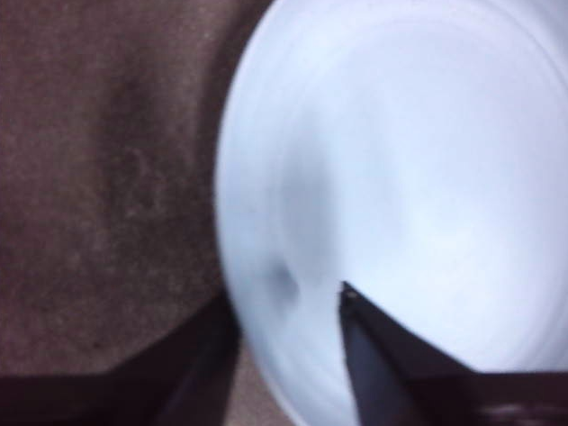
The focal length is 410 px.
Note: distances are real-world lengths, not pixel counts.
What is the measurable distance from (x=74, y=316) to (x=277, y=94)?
0.312 ft

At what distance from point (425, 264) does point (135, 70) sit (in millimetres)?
128

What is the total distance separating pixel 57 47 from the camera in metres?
0.127

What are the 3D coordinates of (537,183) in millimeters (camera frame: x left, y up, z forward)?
(-115, 13, 184)

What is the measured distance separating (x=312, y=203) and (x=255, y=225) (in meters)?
0.024

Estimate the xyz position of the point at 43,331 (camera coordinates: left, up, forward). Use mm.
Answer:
(71, -35, 123)

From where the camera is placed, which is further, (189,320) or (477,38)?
(477,38)

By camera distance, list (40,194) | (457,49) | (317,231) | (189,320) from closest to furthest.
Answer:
(189,320), (40,194), (317,231), (457,49)

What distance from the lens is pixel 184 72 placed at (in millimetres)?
140

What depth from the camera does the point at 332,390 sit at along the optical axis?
14.3 cm

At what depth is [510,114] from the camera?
0.180 m

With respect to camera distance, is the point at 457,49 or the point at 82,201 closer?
the point at 82,201

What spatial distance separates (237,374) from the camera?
14.2cm

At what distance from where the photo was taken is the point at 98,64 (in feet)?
0.429

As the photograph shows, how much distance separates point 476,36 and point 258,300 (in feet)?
0.466

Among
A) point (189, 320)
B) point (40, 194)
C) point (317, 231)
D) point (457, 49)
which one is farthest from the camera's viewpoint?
point (457, 49)

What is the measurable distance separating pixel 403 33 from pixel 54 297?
15.4 cm

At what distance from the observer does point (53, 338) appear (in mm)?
124

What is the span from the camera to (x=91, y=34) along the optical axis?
5.13 inches

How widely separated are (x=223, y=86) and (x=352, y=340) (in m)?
0.095

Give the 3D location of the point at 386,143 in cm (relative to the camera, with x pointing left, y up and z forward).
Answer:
(-4.0, 2.7, 15.9)

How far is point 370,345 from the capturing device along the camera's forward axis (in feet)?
0.311

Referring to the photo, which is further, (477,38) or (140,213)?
(477,38)
